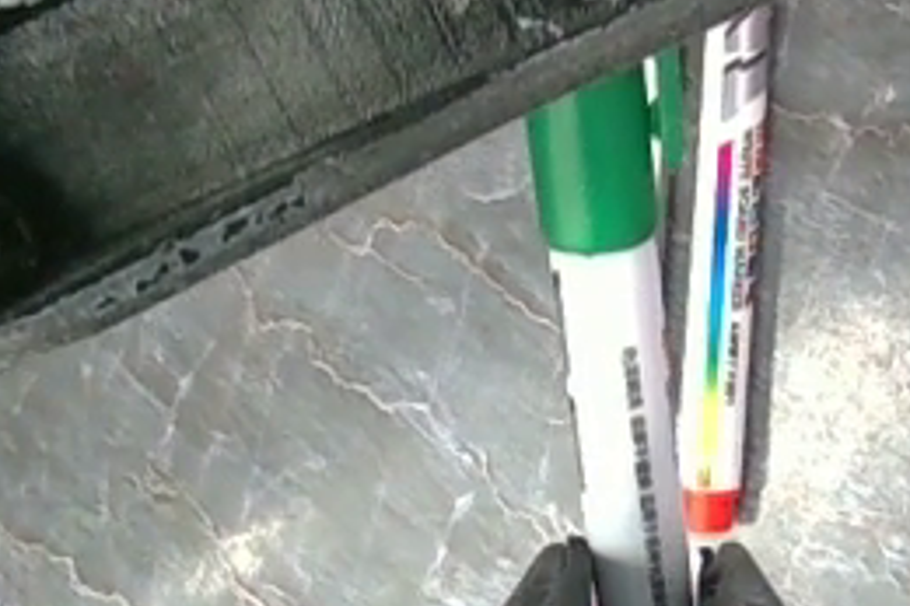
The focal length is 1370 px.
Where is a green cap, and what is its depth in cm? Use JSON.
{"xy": [586, 138], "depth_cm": 11.5}
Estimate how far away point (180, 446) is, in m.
0.298
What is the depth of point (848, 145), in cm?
21.6
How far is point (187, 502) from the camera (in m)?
0.299
